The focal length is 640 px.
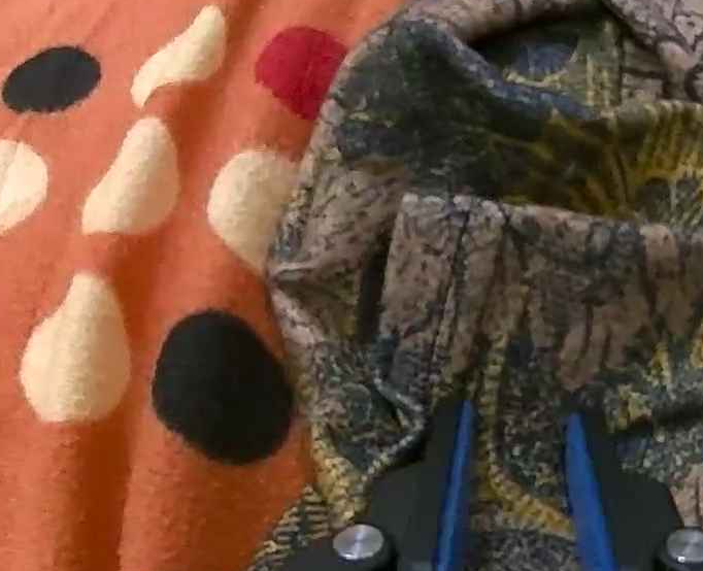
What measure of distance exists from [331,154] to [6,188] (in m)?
0.089

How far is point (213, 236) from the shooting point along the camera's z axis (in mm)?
130

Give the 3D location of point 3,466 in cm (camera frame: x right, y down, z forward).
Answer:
(-7.0, 3.4, 10.7)

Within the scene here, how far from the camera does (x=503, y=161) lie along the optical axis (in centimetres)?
12.3

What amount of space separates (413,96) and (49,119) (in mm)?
104

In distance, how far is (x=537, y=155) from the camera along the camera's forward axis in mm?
122

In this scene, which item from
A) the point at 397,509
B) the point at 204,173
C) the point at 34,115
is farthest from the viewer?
the point at 34,115

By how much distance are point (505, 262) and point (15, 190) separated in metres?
0.122

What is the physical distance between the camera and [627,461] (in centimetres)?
10.3

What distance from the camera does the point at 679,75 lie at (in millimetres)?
121

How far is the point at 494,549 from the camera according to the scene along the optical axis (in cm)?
9.6

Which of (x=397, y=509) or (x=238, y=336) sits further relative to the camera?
(x=238, y=336)

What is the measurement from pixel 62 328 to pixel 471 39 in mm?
105

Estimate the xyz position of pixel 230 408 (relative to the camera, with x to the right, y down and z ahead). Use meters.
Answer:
(-0.023, 0.022, 0.113)

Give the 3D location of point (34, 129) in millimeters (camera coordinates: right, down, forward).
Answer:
(-91, -41, 157)

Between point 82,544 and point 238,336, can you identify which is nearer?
point 82,544

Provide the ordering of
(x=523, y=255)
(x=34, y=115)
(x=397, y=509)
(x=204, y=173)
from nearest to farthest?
1. (x=397, y=509)
2. (x=523, y=255)
3. (x=204, y=173)
4. (x=34, y=115)

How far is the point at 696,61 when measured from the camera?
12.2 cm

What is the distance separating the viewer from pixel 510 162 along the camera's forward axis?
123 mm

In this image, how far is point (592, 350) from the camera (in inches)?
4.30

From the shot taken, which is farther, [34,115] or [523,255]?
[34,115]

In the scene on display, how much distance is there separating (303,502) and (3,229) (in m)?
0.098

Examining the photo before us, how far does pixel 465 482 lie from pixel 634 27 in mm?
109
